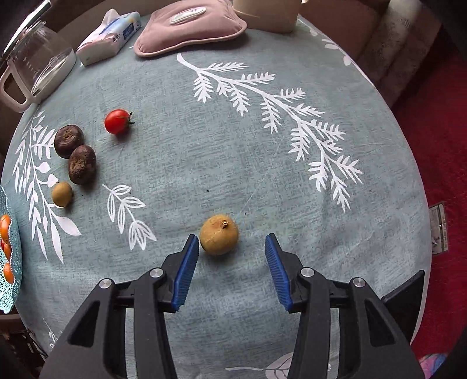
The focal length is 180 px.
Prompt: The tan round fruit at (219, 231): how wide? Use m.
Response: 0.028 m

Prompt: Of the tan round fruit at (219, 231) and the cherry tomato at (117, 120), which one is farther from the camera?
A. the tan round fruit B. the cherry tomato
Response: B. the cherry tomato

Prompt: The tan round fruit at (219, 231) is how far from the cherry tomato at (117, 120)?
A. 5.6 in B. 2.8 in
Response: A. 5.6 in

